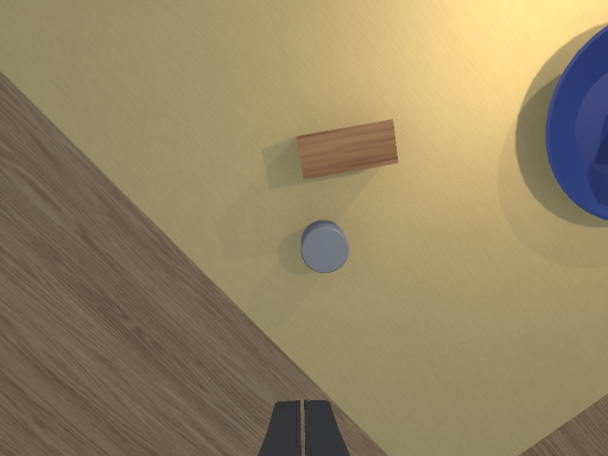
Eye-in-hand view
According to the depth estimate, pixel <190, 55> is 32.0 centimetres from the camera.
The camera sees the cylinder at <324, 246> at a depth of 32.4 centimetres.
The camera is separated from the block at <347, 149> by 29.7 centimetres.
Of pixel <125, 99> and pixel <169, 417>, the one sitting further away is pixel <169, 417>.
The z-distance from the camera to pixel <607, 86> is 32.2 centimetres.
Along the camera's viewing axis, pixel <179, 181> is 34.2 centimetres out.
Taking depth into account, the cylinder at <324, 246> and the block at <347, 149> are 8.0 centimetres apart.
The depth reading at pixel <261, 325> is 37.2 centimetres.
